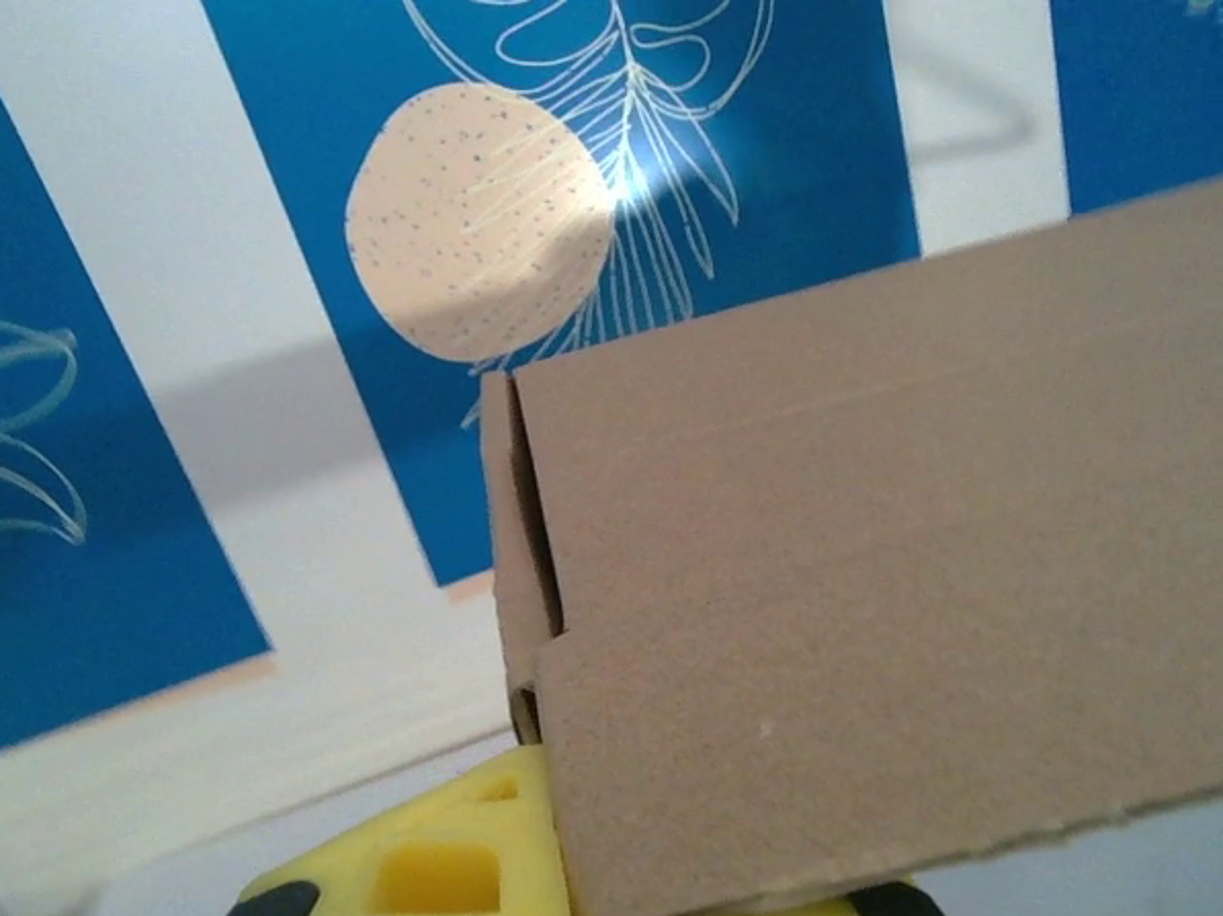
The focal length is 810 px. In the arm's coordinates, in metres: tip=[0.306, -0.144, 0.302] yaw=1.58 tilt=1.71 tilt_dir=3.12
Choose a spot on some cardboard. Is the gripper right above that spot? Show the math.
Cardboard: at (779, 623)
Spot straight below the gripper: (582, 790)
Gap right in the image: about 0.027 m
Gap up in the image: about 0.000 m
Image right, in the arm's axes = (cos(yaw), sin(yaw)) = (cos(1.58), sin(1.58)) = (-0.009, 1.000)
Image up, in the arm's axes = (-sin(yaw), cos(yaw)) = (-1.000, -0.009)
Move = gap right * image right + gap up * image up = 0.027 * (-0.009, 1.000) + 0.000 * (-1.000, -0.009) = (0.000, 0.027) m
New position = tip + move = (0.306, -0.144) + (0.000, 0.027) = (0.306, -0.117) m
Length of the move = sqrt(0.000^2 + 0.027^2) = 0.027 m
Lined up (within 0.02 m)? 0.027 >= 0.02, so no
